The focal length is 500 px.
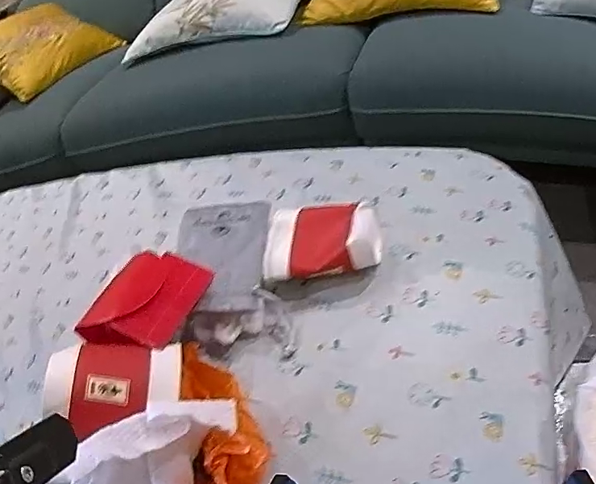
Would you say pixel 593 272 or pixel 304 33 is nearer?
pixel 593 272

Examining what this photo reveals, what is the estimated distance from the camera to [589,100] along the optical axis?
2.506 ft

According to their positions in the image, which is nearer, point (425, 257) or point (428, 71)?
point (425, 257)

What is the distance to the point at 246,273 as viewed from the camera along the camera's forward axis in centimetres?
37.4

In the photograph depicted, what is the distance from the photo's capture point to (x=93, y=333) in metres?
0.319

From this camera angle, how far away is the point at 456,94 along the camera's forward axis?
84.1cm

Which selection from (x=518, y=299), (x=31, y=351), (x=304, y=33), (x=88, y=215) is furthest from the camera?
(x=304, y=33)

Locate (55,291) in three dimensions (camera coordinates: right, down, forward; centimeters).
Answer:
(-26.1, 3.7, 48.8)

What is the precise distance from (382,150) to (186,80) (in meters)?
0.634

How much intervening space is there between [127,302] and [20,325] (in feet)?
0.745

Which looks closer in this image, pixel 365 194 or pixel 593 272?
pixel 365 194

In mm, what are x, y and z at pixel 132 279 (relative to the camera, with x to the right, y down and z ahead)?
(-121, 22, 351)

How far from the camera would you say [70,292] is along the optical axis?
1.573ft

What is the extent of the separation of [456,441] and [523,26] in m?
0.881

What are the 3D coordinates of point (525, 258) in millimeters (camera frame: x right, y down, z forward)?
(179, 9, 370)

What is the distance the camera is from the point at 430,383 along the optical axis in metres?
0.306

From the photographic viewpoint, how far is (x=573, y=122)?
2.602 feet

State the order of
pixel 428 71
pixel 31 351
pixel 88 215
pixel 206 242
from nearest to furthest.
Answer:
pixel 206 242 → pixel 31 351 → pixel 88 215 → pixel 428 71

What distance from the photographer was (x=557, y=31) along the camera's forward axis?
83.7 centimetres

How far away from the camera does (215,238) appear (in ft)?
1.292

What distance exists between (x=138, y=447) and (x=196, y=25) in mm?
1037

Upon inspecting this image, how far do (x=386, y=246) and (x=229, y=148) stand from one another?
67.9 centimetres

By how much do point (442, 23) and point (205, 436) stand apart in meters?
0.912
